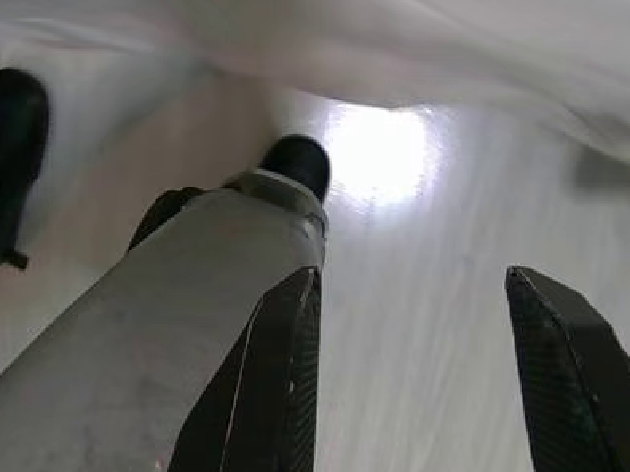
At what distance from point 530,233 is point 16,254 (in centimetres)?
49.8

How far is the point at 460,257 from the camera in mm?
649

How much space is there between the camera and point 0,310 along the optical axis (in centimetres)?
65.8

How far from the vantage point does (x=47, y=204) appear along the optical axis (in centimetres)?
63.4

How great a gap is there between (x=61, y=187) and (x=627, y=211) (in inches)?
22.12

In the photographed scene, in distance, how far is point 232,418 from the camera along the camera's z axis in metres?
0.078

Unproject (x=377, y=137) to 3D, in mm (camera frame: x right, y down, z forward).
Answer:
(61, -96, 623)

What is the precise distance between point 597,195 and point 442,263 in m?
0.173

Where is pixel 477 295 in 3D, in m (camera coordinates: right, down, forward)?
(0.168, 0.061, 0.657)

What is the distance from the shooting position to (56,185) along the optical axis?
63.1 cm

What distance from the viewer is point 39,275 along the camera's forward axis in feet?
2.128

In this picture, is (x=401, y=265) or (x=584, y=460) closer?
(x=584, y=460)

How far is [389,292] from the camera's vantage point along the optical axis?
65.4 cm

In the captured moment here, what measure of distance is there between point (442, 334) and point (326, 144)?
228 mm

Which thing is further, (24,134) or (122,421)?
(24,134)

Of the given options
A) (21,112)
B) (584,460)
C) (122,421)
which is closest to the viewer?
(584,460)

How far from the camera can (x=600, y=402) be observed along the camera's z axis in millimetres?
75

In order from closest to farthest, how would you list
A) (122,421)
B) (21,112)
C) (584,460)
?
(584,460), (122,421), (21,112)

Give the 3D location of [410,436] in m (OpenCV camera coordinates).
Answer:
(0.101, 0.209, 0.682)

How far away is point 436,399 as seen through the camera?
676 mm

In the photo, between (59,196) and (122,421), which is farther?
(59,196)

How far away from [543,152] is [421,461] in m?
0.347
